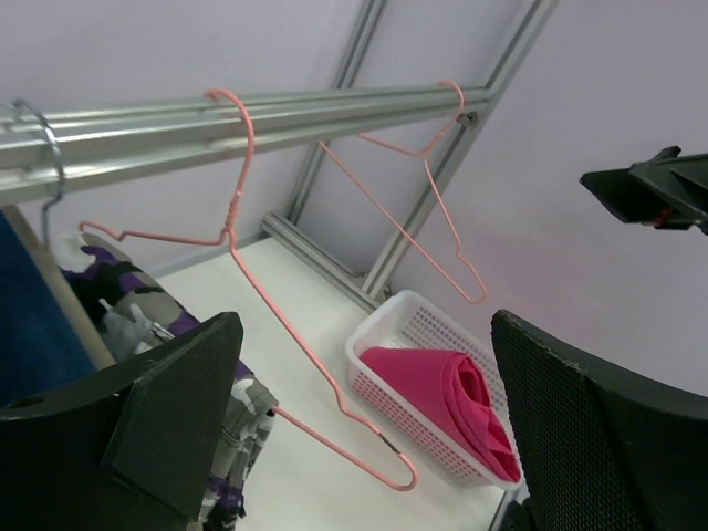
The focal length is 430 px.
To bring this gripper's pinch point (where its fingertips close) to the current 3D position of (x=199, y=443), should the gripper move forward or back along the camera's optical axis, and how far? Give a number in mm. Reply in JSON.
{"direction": "back", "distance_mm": 35}

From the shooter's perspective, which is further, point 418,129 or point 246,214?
point 246,214

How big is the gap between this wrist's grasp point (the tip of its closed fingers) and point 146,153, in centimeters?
16.2

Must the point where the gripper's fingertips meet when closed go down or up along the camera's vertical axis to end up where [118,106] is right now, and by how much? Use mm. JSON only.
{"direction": "up", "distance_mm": 101}

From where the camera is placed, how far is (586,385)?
0.084m

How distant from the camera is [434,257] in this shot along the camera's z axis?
89.1cm

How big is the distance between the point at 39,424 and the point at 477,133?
2.450ft

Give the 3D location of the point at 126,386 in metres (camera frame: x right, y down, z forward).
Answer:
(-0.045, 0.023, 0.083)

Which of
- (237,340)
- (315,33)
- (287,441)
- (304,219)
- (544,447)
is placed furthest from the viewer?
(304,219)

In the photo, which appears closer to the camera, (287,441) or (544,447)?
(544,447)

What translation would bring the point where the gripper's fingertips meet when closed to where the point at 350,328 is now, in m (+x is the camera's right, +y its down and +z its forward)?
(-0.021, 0.109, 0.749)

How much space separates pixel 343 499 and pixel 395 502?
8.6cm

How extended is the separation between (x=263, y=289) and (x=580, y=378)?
32.69 inches

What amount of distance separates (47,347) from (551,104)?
2.369 feet

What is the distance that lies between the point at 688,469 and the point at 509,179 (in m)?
0.757

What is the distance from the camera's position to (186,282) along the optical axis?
81.6cm

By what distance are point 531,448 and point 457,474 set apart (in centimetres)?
67.8

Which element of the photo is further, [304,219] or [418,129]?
[304,219]

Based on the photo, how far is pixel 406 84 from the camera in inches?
32.24

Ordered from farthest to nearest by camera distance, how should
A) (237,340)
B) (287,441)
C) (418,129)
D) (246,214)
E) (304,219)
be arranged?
(304,219) → (246,214) → (418,129) → (287,441) → (237,340)

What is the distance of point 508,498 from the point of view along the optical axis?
0.738 metres

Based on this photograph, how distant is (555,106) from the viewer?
2.237ft

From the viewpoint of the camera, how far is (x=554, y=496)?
0.324 feet

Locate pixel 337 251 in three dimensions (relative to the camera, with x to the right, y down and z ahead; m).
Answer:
(-0.053, -0.035, 1.056)

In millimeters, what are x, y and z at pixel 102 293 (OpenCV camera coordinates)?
(-243, 26, 404)

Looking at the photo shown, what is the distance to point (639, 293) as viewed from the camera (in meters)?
0.707

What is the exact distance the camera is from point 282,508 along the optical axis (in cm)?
58.9
